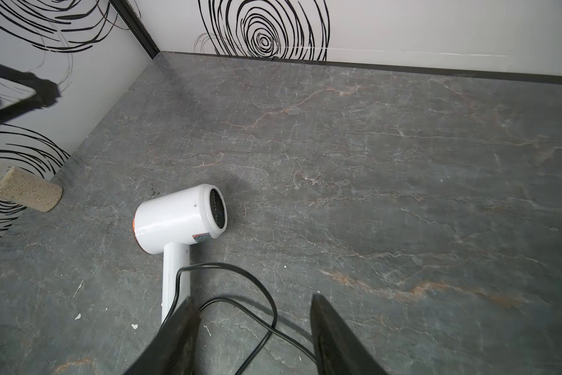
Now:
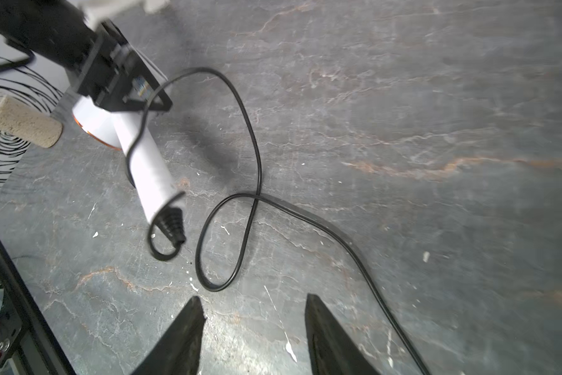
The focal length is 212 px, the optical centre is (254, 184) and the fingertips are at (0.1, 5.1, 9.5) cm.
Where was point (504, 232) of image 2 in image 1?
[471, 371]
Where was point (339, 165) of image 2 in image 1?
[318, 274]
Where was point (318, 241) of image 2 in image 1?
[296, 357]
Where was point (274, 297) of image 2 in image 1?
out of view
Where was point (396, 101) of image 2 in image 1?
[369, 214]
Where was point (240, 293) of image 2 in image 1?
out of view
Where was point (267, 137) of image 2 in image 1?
[253, 233]
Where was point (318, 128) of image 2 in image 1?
[299, 230]
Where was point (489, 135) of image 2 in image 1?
[451, 262]
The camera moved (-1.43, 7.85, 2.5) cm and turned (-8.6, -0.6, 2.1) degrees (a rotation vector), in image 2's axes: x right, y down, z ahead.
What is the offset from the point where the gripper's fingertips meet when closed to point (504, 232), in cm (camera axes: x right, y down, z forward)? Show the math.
In image 1: (471, 371)
Lens distortion: small, but non-square pixels can throw off triangulation
Depth by eye ≈ 18.0 cm
Right of the camera ≈ 21.3 cm
Down from the camera ≈ 3.8 cm
From the fingertips = (right, down, depth) − fingertips = (21.3, 3.8, 18.0) − (0.1, 5.1, 9.5) = (21.2, -1.3, 8.5) cm
Would closing now pinch that exact spot? no
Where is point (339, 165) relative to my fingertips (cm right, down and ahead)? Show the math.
In image 1: (318, 274)
Lens distortion: small, but non-square pixels can throw off triangulation
Depth by eye ≈ 24.4 cm
Right of the camera ≈ 9.8 cm
Down from the camera ≈ -2.0 cm
From the fingertips = (right, down, depth) − fingertips = (9.8, -2.0, 24.4) − (0.1, 5.1, 9.5) = (9.7, -7.1, 14.9) cm
Would closing now pinch that exact spot? no
